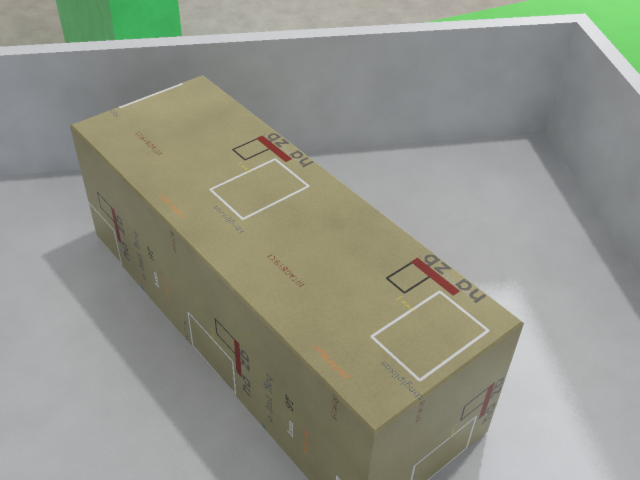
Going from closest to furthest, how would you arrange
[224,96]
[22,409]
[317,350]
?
1. [317,350]
2. [22,409]
3. [224,96]

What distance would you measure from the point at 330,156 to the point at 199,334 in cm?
15.6

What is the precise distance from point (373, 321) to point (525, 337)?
4.50 inches

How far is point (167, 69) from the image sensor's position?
37.8cm

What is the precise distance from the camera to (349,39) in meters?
0.384

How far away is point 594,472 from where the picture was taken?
287 millimetres

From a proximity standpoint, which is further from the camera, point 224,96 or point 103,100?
point 103,100

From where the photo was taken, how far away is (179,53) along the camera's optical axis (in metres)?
0.373

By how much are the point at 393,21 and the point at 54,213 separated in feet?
7.174

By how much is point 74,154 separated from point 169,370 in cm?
15.1

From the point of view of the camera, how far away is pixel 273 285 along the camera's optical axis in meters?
0.260

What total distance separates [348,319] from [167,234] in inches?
3.24

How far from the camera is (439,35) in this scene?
39.1cm

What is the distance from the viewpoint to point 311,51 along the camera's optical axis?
38.5 cm

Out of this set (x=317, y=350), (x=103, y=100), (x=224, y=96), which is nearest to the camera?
(x=317, y=350)

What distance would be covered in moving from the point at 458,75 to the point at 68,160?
0.218 metres

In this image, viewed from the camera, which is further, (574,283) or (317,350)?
(574,283)

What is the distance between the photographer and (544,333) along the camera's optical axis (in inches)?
13.24

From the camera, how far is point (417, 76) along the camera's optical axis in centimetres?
40.6

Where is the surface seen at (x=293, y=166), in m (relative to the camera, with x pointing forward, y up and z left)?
(0.308, 0.030, 0.011)

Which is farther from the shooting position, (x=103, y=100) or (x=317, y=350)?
(x=103, y=100)

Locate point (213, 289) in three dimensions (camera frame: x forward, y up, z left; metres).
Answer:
(0.273, -0.018, 0.039)

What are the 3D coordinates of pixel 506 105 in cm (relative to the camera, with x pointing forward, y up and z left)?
(43.0, 7.7, -10.7)
